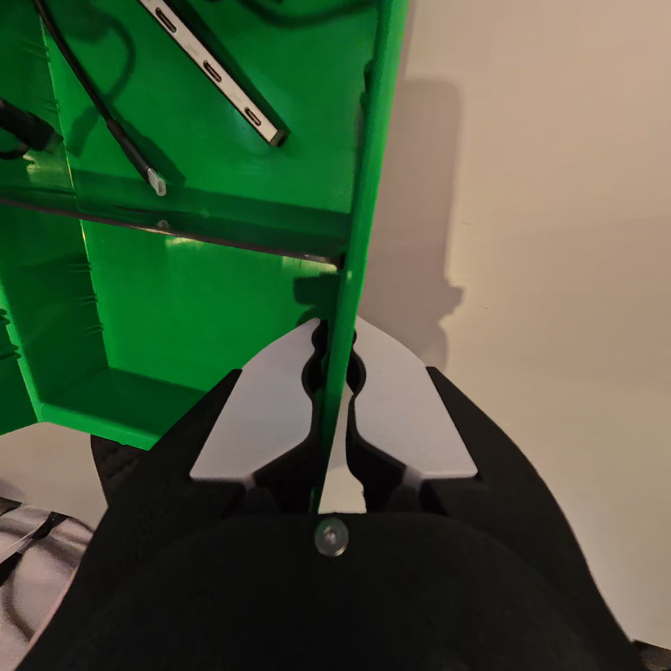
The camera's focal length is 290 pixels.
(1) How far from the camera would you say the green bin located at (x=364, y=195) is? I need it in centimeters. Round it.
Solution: 7 centimeters
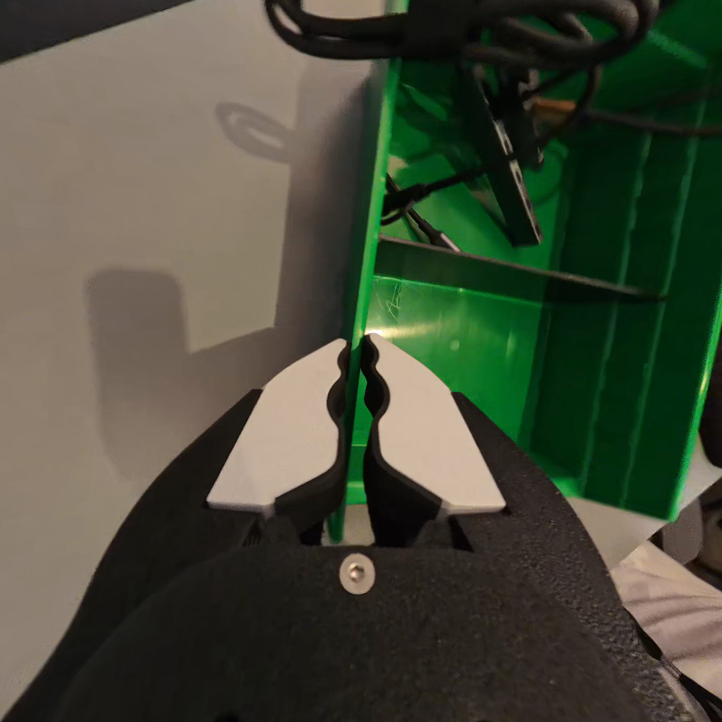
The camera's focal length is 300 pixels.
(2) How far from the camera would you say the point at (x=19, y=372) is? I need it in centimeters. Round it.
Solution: 18 centimeters
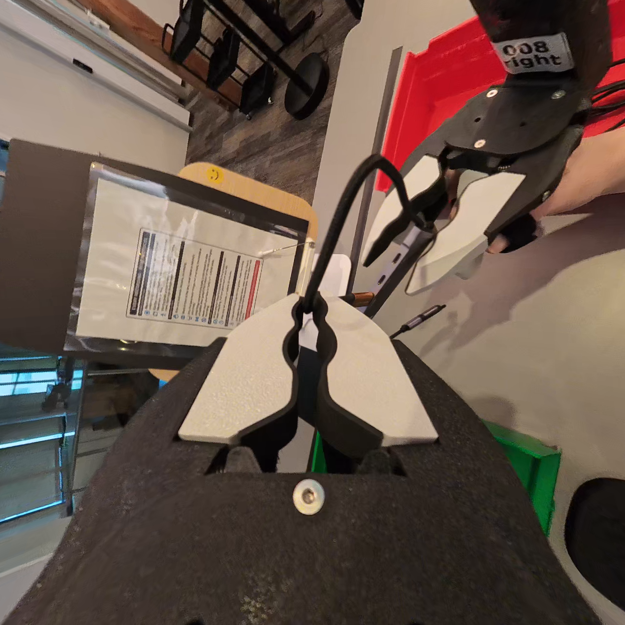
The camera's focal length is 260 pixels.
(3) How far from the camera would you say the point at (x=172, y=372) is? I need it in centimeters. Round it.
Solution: 41 centimeters
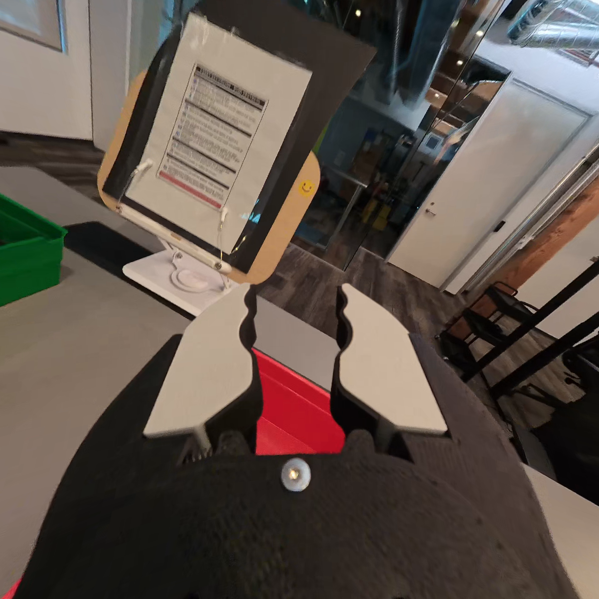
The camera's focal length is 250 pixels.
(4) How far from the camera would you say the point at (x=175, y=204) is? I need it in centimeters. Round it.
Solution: 41 centimeters
